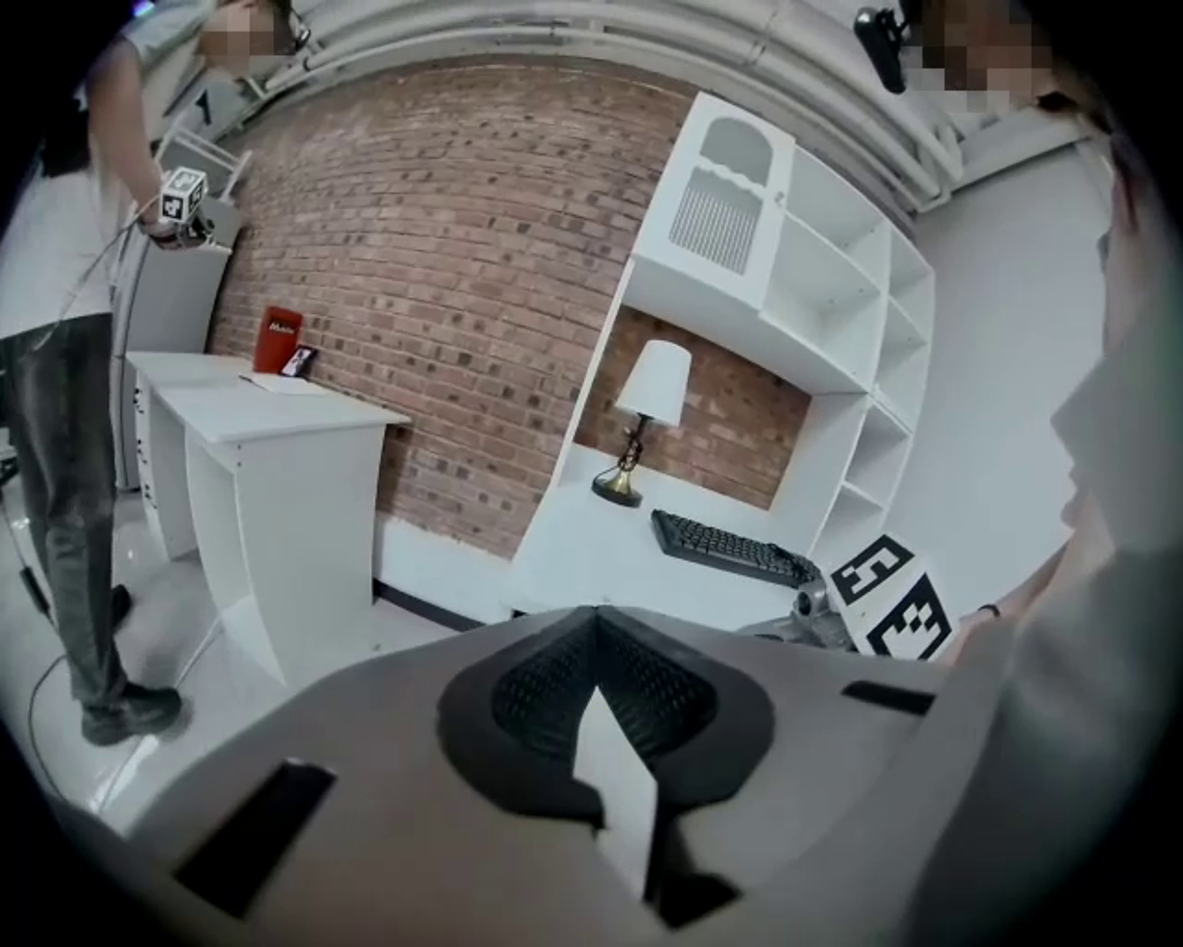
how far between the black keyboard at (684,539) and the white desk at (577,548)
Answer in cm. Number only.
20.2

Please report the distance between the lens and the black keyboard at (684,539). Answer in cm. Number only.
45.9

